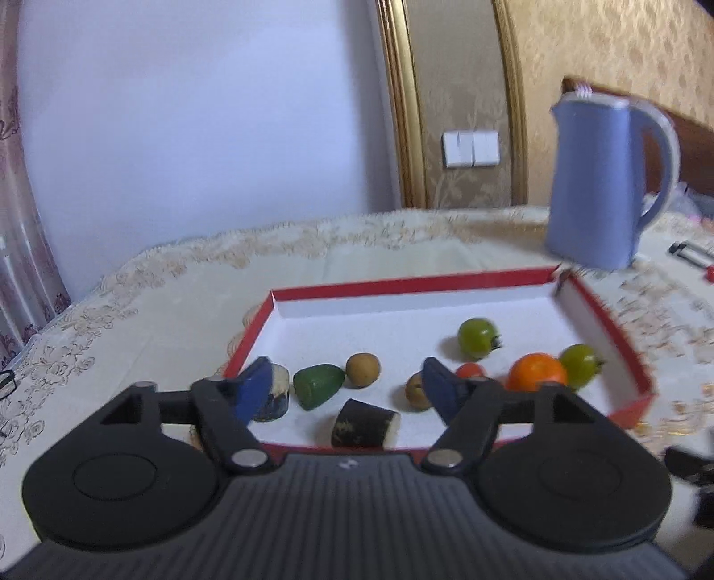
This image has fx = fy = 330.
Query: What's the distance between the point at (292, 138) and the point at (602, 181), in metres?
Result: 0.759m
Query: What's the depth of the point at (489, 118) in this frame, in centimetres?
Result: 79.3cm
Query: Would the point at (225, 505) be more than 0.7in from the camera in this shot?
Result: yep
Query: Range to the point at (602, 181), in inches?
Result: 12.5in
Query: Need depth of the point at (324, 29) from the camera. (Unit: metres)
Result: 0.720m
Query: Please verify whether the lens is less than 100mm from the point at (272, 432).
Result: nope
